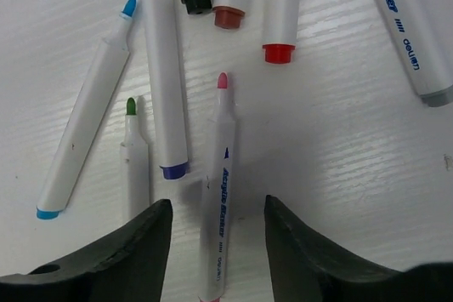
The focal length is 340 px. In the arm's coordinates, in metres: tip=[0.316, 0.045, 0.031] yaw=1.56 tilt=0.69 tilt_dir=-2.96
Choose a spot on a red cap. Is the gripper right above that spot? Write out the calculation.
Red cap: pixel (277, 53)
Spot straight below the gripper: (219, 203)
Gap right in the picture ~ 0.025 m
Gap up in the picture ~ 0.064 m
Picture right, in the arm's axes = (cos(yaw), sin(yaw)) = (cos(1.56), sin(1.56)) = (0.011, 1.000)
Picture up, in the arm's axes = (-sin(yaw), cos(yaw)) = (-1.000, 0.011)
Move = gap right * picture right + gap up * picture up = 0.025 * (0.011, 1.000) + 0.064 * (-1.000, 0.011) = (-0.064, 0.026) m
Goal = tip + move = (0.316, 0.045) + (-0.064, 0.026) = (0.252, 0.071) m
Length of the move = sqrt((-0.064)**2 + 0.026**2) = 0.069 m
Lined up (within 0.02 m)? 0.069 >= 0.02, so no
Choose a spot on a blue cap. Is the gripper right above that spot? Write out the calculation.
Blue cap: pixel (172, 173)
Spot straight below the gripper: (219, 203)
Gap right in the picture ~ -0.020 m
Gap up in the picture ~ 0.015 m
Picture right, in the arm's axes = (cos(yaw), sin(yaw)) = (cos(1.56), sin(1.56)) = (0.011, 1.000)
Picture up, in the arm's axes = (-sin(yaw), cos(yaw)) = (-1.000, 0.011)
Move = gap right * picture right + gap up * picture up = -0.020 * (0.011, 1.000) + 0.015 * (-1.000, 0.011) = (-0.015, -0.020) m
Goal = tip + move = (0.316, 0.045) + (-0.015, -0.020) = (0.301, 0.025) m
Length of the move = sqrt((-0.015)**2 + (-0.020)**2) = 0.025 m
Lined up (within 0.02 m)? 0.025 >= 0.02, so no
